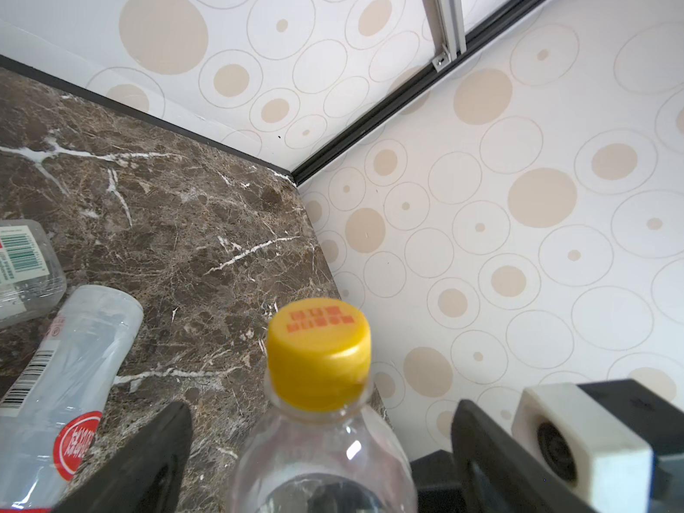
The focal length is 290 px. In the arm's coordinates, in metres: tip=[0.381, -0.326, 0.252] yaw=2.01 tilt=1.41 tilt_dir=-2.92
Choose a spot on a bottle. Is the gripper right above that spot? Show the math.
Bottle: at (29, 449)
Spot straight below the gripper: (319, 417)
Offset right in the picture ≈ -0.031 m
Offset up in the picture ≈ 0.016 m, after correcting for the viewing angle (in raw pixels, the point is below the landing spot)
Picture right, in the arm's axes = (cos(yaw), sin(yaw)) = (cos(2.01), sin(2.01)) = (-0.425, 0.905)
Picture up, in the arm's axes = (-sin(yaw), cos(yaw)) = (-0.905, -0.425)
Move = offset right * picture right + offset up * picture up = -0.031 * (-0.425, 0.905) + 0.016 * (-0.905, -0.425) = (-0.001, -0.035) m
Target = tip + move = (0.381, -0.326) + (-0.001, -0.035) = (0.380, -0.361) m
Length of the move = sqrt((-0.001)^2 + (-0.035)^2) = 0.035 m
Lined up (within 0.02 m)? 0.035 >= 0.02, so no
